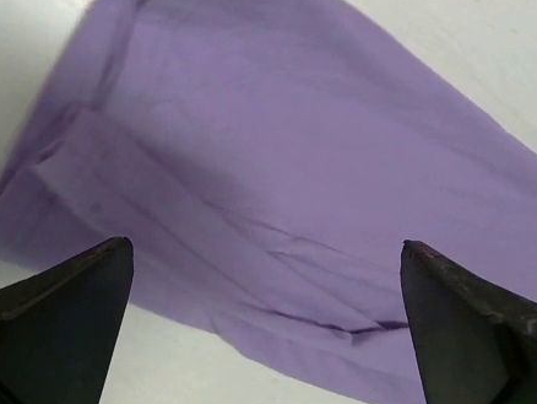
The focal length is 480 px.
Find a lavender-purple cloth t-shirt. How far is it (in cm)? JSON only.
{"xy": [229, 120], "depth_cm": 25.2}
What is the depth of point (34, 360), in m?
0.09
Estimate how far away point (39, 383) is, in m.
0.10
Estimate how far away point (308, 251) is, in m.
0.30
